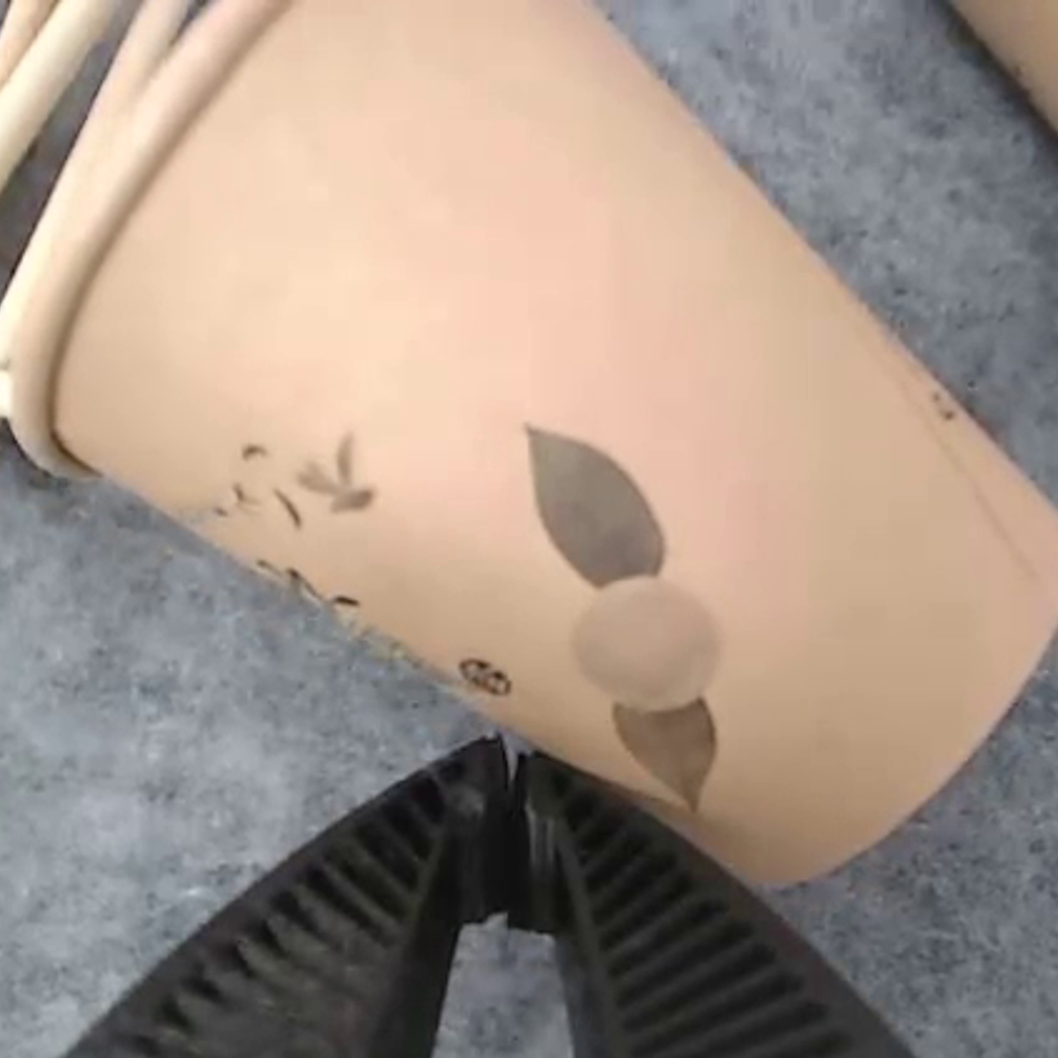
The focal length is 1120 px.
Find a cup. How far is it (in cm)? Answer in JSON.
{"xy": [521, 426], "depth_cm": 10.3}
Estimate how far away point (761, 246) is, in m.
0.106
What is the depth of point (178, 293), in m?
0.099
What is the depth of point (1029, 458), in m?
0.167
